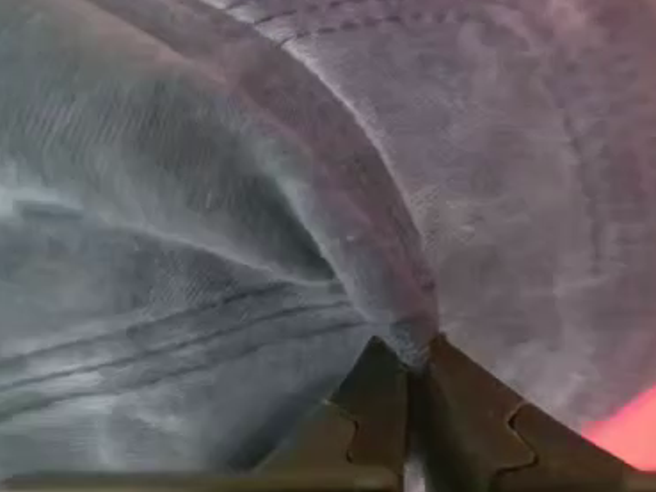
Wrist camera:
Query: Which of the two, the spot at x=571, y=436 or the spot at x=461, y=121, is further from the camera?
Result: The spot at x=461, y=121
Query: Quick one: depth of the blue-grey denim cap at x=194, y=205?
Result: About 10.4cm
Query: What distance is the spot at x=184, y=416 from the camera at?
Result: About 11.2cm
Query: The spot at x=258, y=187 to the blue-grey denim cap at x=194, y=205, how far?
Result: About 1.2cm
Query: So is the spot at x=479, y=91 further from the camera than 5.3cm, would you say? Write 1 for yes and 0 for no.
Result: 1
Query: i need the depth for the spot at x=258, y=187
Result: About 10.1cm
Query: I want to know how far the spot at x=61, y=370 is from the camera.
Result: About 11.4cm
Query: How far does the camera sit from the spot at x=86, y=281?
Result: About 11.2cm
